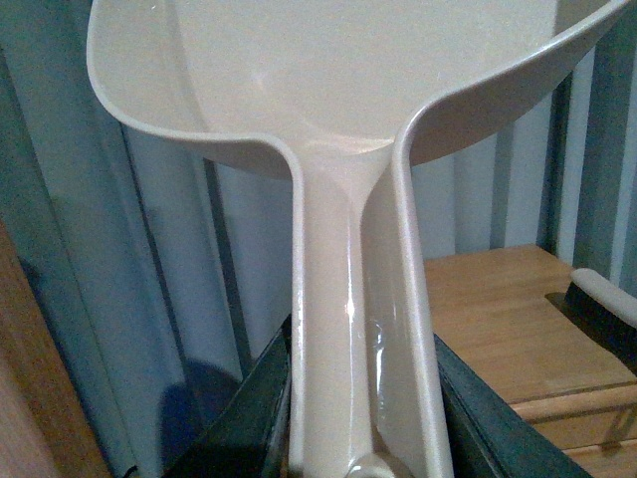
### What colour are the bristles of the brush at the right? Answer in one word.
Black

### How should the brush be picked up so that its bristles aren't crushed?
Grip it by its hard back or handle rather than squeezing the bristles.

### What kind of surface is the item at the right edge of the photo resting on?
A wooden tabletop

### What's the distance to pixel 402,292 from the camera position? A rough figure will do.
79mm

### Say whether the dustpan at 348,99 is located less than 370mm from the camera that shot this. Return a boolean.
True

